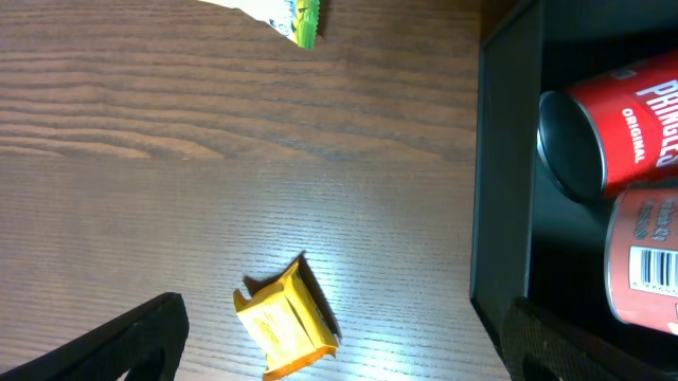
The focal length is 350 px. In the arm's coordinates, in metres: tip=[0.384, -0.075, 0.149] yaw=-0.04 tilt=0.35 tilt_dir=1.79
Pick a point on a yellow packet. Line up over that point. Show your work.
Yellow packet: pixel (281, 318)
Spot straight below the gripper: (360, 211)
Error right in the image ≈ -0.053 m
Error up in the image ≈ -0.073 m
Image right, in the arm's axes = (cos(yaw), sin(yaw)) = (cos(-0.04), sin(-0.04)) = (0.999, -0.040)
Image up, in the arm's axes = (-sin(yaw), cos(yaw)) = (0.040, 0.999)
Move = error right × image right + error up × image up = -0.053 × (0.999, -0.040) + (-0.073) × (0.040, 0.999) = (-0.056, -0.071) m
Goal = tip + move = (0.384, -0.075) + (-0.056, -0.071) = (0.328, -0.146) m
Distance to move = √((-0.056)² + (-0.071)²) = 0.090 m
Lined up already (within 0.02 m)? 0.090 ≥ 0.02, so no
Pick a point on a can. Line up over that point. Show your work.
Can: pixel (608, 120)
Spot straight below the gripper: (360, 211)
Error right in the image ≈ 0.123 m
Error up in the image ≈ 0.061 m
Image right, in the arm's axes = (cos(yaw), sin(yaw)) = (cos(-0.04), sin(-0.04)) = (0.999, -0.040)
Image up, in the arm's axes = (-sin(yaw), cos(yaw)) = (0.040, 0.999)
Move = error right × image right + error up × image up = 0.123 × (0.999, -0.040) + 0.061 × (0.040, 0.999) = (0.125, 0.056) m
Goal = tip + move = (0.384, -0.075) + (0.125, 0.056) = (0.509, -0.019) m
Distance to move = √(0.125² + 0.056²) = 0.137 m
Lined up already (within 0.02 m)? 0.137 ≥ 0.02, so no
